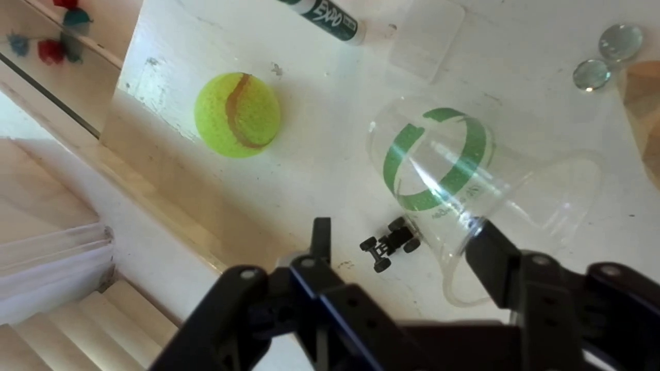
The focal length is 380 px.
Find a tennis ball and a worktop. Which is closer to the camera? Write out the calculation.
Tennis ball: pixel (236, 115), depth ≈ 25.8 cm
Worktop: pixel (319, 170), depth ≈ 30.3 cm
Comparison: 25.8 < 30.3
Answer: tennis ball
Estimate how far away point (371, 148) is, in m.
0.282
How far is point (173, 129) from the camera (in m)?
0.355
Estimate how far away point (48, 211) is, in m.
0.283
